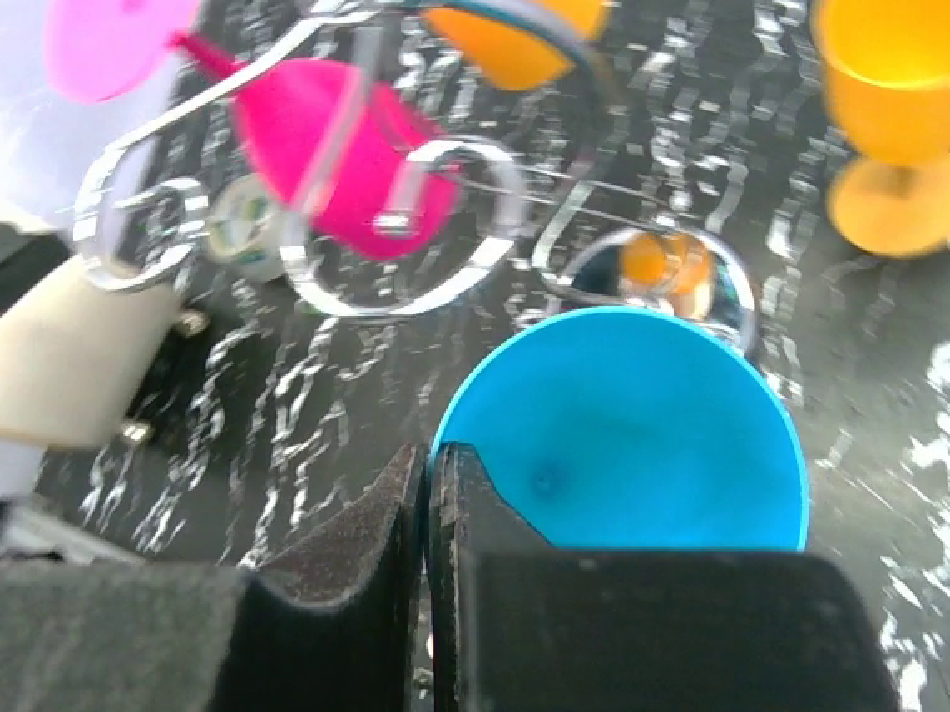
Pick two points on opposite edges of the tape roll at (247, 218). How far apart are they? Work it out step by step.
Actual span ≈ 10.2 cm
Edges: (244, 276), (247, 175)
Span in pixels = sqrt((247 - 244)^2 + (276 - 175)^2) = 101 px
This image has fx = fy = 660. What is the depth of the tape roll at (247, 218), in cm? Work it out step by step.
Depth = focal length * actual span / span in pixels = 660 * 10.2 / 101 = 66.7 cm
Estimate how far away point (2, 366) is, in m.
0.51
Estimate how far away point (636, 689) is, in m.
0.03
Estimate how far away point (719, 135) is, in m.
0.47
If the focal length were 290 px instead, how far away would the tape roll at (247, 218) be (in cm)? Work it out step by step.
Depth = focal length * actual span / span in pixels = 290 * 10.2 / 101 = 29.3 cm
